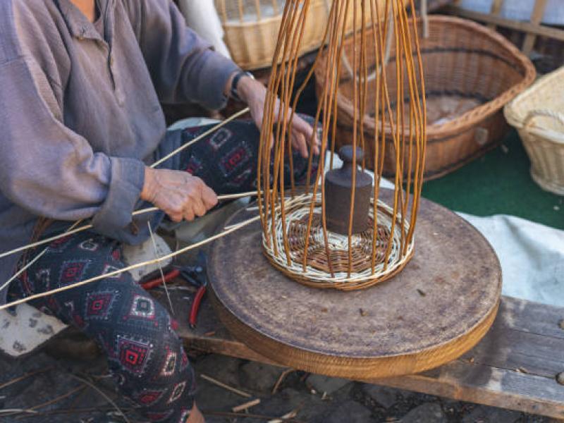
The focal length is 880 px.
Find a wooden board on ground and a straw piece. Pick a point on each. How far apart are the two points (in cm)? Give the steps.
Wooden board on ground: pixel (362, 316), depth ≈ 128.6 cm
Straw piece: pixel (225, 386), depth ≈ 158.6 cm
Gap across the image ≈ 27.1 cm
Depth gap = 158.6 - 128.6 = 30.0 cm
Total distance = √(gap across the image² + depth gap²) = √(27.1² + 30.0²) = 40.4 cm
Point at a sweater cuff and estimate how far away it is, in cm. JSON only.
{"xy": [120, 194], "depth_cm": 130.1}
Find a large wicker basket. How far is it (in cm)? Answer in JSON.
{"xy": [451, 93], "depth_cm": 239.6}
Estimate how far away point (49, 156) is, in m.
1.25
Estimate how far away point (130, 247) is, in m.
1.52
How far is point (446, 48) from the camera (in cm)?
234.8
